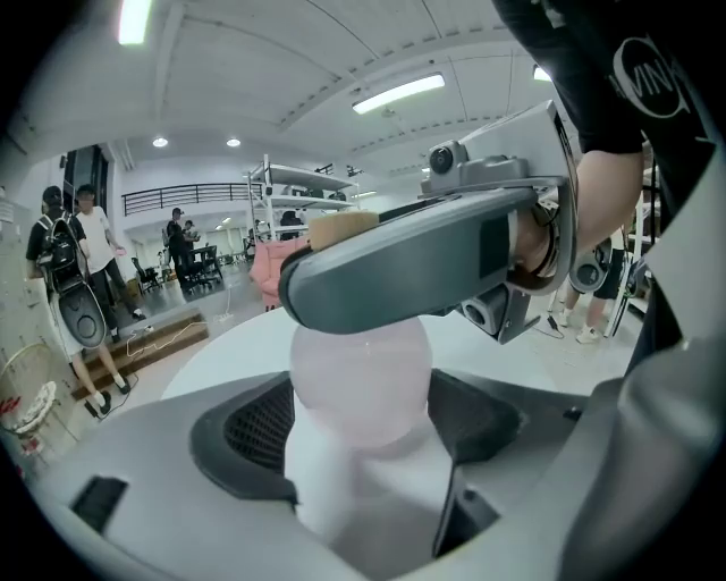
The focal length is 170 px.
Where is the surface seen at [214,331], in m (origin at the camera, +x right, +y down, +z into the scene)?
(-1.607, 0.464, 1.483)

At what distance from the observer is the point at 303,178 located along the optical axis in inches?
93.72

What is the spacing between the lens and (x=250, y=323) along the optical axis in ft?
1.058

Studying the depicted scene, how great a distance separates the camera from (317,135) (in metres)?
2.572

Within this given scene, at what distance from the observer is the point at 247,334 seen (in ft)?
0.962

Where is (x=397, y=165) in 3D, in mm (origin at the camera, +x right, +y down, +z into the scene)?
(1003, -3659, 4345)

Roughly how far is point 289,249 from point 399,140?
3198 mm

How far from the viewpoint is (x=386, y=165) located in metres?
4.294

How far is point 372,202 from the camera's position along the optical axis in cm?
616.8

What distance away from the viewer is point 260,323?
32.8 centimetres

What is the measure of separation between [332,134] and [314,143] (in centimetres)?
43.9

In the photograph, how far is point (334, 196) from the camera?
3100 mm

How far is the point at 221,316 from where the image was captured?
6.074 ft

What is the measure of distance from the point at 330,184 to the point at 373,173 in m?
2.389

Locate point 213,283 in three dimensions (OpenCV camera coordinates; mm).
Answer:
(-2662, -108, 2478)
